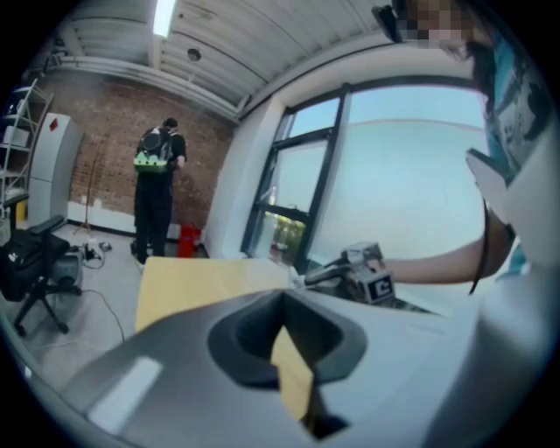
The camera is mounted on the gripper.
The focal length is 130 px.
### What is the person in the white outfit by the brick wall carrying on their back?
The outfit is black, not white; they're wearing a backpack.

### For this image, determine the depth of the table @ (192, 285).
0.34 metres

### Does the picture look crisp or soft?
Rather soft, with fisheye distortion

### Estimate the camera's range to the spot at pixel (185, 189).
1.93 metres

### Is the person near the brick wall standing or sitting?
Standing

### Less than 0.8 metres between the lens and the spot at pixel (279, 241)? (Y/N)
N

